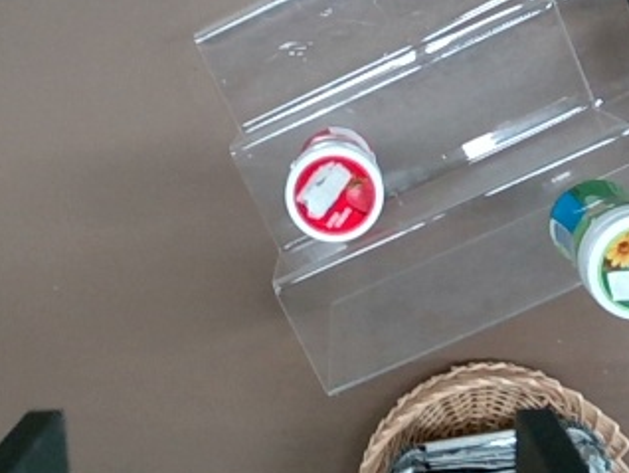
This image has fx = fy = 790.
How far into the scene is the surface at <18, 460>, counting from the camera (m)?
0.128 m
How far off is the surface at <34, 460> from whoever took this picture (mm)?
131 mm
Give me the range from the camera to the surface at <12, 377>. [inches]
25.6 in
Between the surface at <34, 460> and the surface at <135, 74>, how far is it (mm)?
475 mm
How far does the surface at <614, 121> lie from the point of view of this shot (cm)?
54.4 cm
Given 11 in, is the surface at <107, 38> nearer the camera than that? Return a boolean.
false
